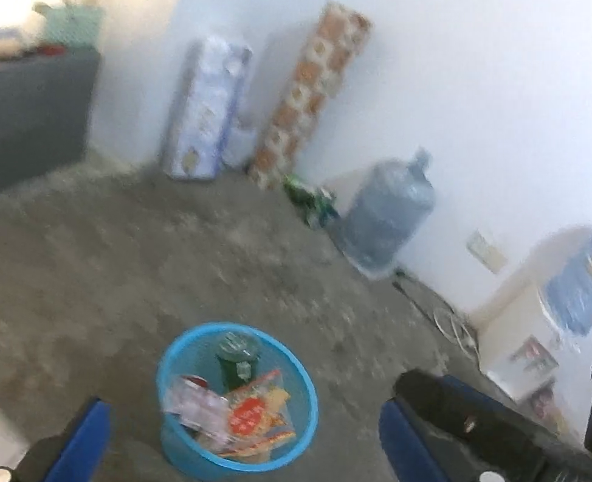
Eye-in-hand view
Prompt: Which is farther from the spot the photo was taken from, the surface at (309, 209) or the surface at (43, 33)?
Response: Between the surface at (309, 209) and the surface at (43, 33), the one lying at greater depth is the surface at (309, 209).

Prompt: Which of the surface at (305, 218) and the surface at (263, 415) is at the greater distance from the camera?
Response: Between the surface at (305, 218) and the surface at (263, 415), the more distant from the lens is the surface at (305, 218).

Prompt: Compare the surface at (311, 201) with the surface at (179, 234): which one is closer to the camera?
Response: The surface at (311, 201) and the surface at (179, 234) differ in depth, and the closer of them is the surface at (179, 234).

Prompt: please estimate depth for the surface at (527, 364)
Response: The distance from the camera to the surface at (527, 364) is 1.2 m.

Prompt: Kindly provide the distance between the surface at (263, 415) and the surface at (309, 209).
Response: Straight-line distance, the surface at (263, 415) to the surface at (309, 209): 1.0 m.

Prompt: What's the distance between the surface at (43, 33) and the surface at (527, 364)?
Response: The Euclidean distance from the surface at (43, 33) to the surface at (527, 364) measures 2.0 m.

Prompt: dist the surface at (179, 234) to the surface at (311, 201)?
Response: Taking depth into account, the surface at (179, 234) and the surface at (311, 201) are 0.6 m apart.

